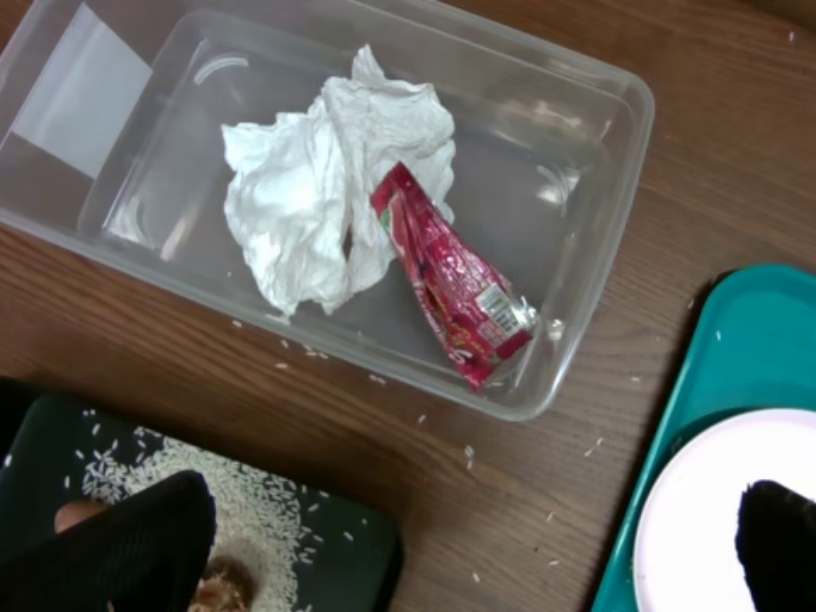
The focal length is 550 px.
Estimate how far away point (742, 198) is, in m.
0.382
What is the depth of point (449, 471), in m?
0.349
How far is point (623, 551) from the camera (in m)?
0.333
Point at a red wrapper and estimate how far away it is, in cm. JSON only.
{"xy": [481, 322], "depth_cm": 34.3}
